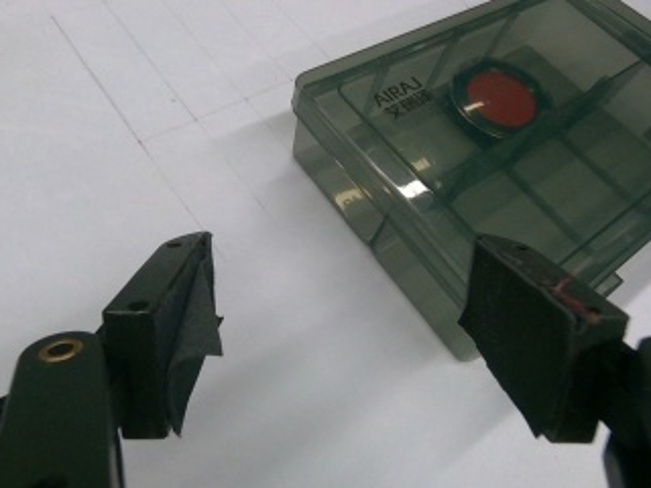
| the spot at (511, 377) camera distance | 8.7 cm |
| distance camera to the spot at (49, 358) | 6.3 cm |
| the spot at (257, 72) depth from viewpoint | 24.3 cm |
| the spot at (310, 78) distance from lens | 18.3 cm |
